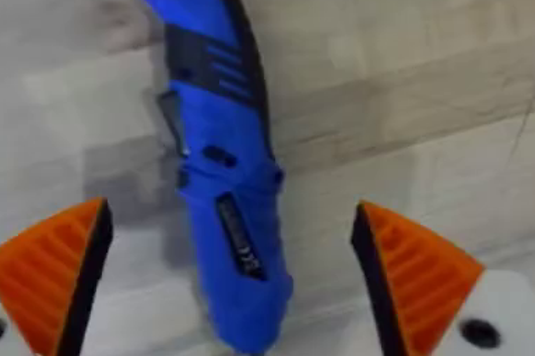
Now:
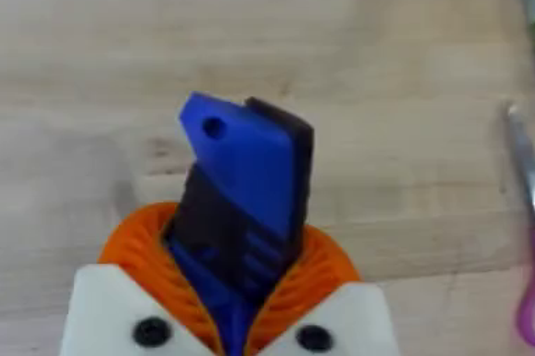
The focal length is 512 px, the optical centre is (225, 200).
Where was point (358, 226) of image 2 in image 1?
[397, 75]
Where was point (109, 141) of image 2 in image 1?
[45, 19]
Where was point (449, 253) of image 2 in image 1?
[519, 88]
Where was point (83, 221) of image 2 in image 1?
[40, 134]
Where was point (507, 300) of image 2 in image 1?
out of view
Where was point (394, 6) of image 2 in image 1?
out of view
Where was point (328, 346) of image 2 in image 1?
on the gripper
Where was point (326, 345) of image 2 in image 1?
on the gripper
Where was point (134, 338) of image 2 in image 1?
on the gripper
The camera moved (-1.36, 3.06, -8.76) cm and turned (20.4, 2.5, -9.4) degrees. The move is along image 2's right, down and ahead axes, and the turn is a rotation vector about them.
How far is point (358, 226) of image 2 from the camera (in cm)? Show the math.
Match in image 1: (397, 75)
Lens distortion: small
Without the rotation = (397, 75) rotated by (-20.4, -2.5, 9.4) degrees = (373, 287)
Disparity in y = 287 − 226 = 61 px
Pixels from centre = 287 − 200 = 87 px
Depth = (focal length × move down − pixels from centre × move ahead) ÷ disparity = (512 × 3.06 − 87 × (-8.76)) ÷ 61 = (1566.72 − (-762.12)) ÷ 61 = 2328.84 ÷ 61 = 38.2 cm
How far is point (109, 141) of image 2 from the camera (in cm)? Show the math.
Match in image 1: (45, 19)
Lens distortion: small
Without the rotation = (45, 19) rotated by (-20.4, -2.5, 9.4) degrees = (48, 180)
Disparity in x = 48 − 109 = -61 px
Pixels from centre = 48 − 225 = -177 px
Depth = (focal length × move right − pixels from centre × move ahead) ÷ disparity = (512 × (-1.36) − (-177) × (-8.76)) ÷ (-61) = (-696.32 − 1550.52) ÷ (-61) = -2246.84 ÷ (-61) = 36.8 cm
